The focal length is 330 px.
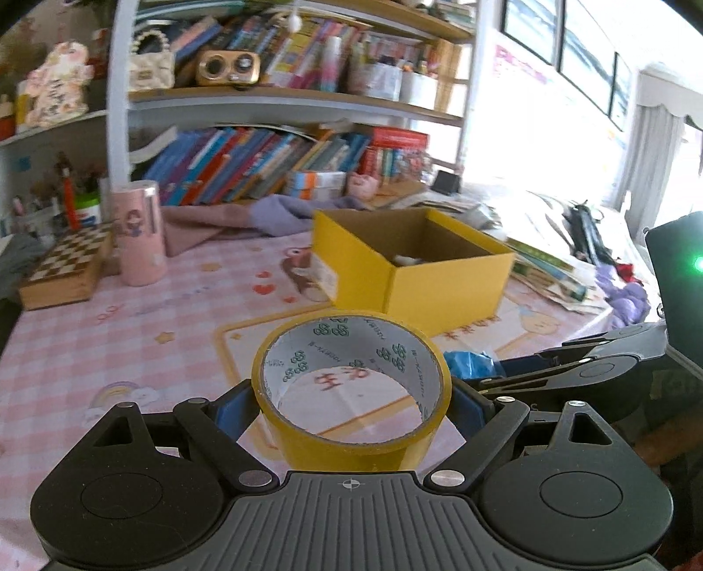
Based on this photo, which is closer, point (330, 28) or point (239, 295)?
point (239, 295)

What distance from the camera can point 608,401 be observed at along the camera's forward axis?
10.2cm

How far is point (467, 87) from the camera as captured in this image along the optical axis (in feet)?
2.641

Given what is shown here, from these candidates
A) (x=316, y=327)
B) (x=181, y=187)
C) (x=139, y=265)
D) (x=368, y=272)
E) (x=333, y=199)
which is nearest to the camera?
(x=316, y=327)

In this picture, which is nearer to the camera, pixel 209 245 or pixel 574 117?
pixel 209 245

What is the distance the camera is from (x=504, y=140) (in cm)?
138.1

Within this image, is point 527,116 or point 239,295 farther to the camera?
point 527,116

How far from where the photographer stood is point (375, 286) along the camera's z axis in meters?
0.378

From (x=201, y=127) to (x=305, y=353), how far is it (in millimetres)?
900

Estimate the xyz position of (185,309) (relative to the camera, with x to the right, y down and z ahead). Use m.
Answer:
(-0.243, 0.009, 0.430)

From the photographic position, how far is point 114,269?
0.490 metres

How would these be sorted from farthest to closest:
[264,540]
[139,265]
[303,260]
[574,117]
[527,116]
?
[574,117], [527,116], [303,260], [139,265], [264,540]

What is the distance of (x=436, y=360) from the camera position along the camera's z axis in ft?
0.435

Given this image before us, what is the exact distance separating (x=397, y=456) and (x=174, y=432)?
72mm

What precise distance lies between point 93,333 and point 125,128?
1.375 feet

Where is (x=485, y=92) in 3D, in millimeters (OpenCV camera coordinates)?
(600, -960, 1182)

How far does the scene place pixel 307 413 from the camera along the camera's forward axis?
1.029 feet

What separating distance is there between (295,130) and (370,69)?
247 millimetres

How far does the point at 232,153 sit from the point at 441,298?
609 mm

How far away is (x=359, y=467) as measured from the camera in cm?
10.2

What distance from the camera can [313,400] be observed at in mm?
329

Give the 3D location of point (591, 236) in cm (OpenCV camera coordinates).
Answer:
(144.9, -41.1, 159.4)

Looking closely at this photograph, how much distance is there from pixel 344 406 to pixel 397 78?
77.9 cm
